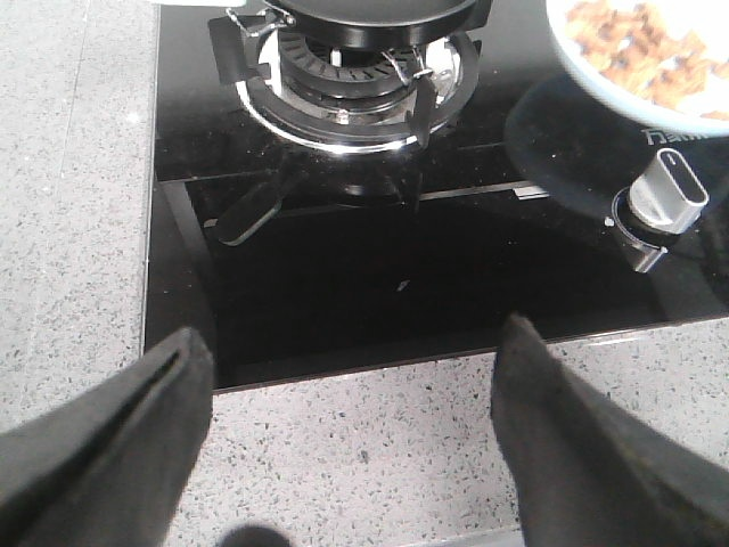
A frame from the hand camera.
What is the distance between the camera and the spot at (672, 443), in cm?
~7.5 cm
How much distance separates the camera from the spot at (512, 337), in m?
~0.109 m
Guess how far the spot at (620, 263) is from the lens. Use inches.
~13.3 in
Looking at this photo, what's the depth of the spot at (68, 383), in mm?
~292 mm
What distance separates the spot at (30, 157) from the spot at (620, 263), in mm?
~388 mm
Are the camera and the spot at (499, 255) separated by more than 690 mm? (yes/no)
no
